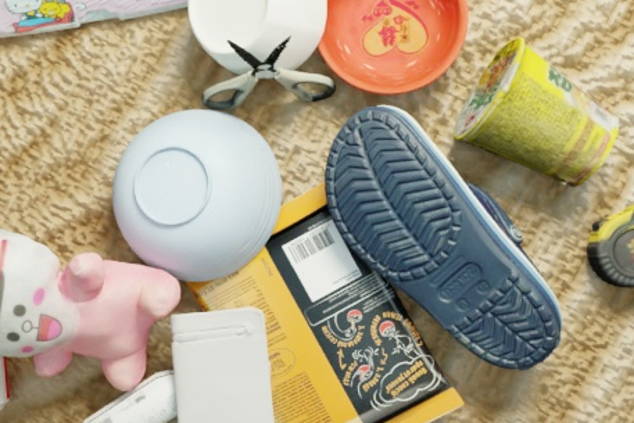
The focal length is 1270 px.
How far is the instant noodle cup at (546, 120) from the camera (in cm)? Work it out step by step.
Edges: (477, 82), (609, 154)
Physical span ≈ 12.4 cm
Span in the image = √((609 - 477)² + (154 - 82)²) = 150 px
Distance = focal length · physical span / span in the image = 1270 · 12.4 / 150 = 105.0 cm
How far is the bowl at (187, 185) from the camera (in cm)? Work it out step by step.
Edges: (196, 109), (196, 282)
Physical span ≈ 14.6 cm
Span in the image = 282 - 109 = 173 px
Distance = focal length · physical span / span in the image = 1270 · 14.6 / 173 = 107.2 cm
